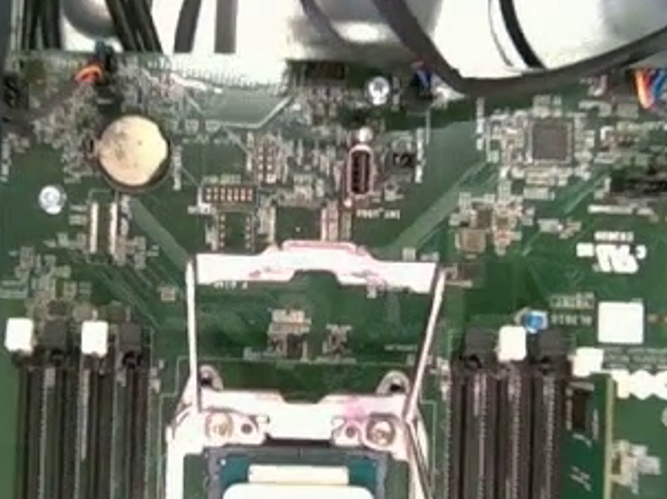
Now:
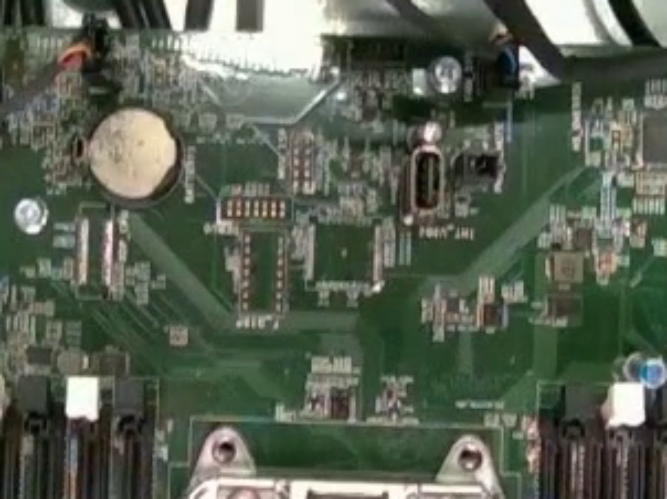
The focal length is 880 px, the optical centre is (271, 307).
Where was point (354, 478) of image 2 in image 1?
[305, 404]
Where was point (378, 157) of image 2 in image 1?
[325, 154]
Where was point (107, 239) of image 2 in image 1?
[111, 218]
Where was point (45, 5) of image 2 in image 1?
[61, 32]
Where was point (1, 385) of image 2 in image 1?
[31, 328]
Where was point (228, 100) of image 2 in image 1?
[207, 109]
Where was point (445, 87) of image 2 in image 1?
[376, 100]
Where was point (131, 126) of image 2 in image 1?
[131, 129]
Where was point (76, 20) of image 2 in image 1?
[87, 45]
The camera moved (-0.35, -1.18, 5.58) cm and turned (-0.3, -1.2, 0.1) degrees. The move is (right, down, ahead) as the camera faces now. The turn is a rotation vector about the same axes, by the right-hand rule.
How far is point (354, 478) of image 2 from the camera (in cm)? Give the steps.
In image 1: (305, 404)
Lens distortion: small
With the camera's turn undone = (305, 404) rotated by (0.3, 1.2, -0.1) degrees = (324, 399)
Parallax in y = 399 - 478 = -79 px
Pixels from centre = 399 - 307 = 92 px
Depth = (focal length × move down - pixels from centre × move ahead) / parallax = (880 × (-1.18) - 92 × 5.58) / (-79) = (-1038.4 - 513.36) / (-79) = -1551.76 / (-79) = 19.6 cm
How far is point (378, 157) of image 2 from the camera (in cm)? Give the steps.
In image 1: (325, 154)
Lens distortion: small
With the camera's turn undone = (325, 154) rotated by (0.3, 1.2, -0.1) degrees = (343, 149)
Parallax in x = 343 - 378 = -35 px
Pixels from centre = 343 - 271 = 72 px
Depth = (focal length × move right - pixels from centre × move ahead) / parallax = (880 × (-0.35) - 72 × 5.58) / (-35) = (-308 - 401.76) / (-35) = -709.76 / (-35) = 20.3 cm
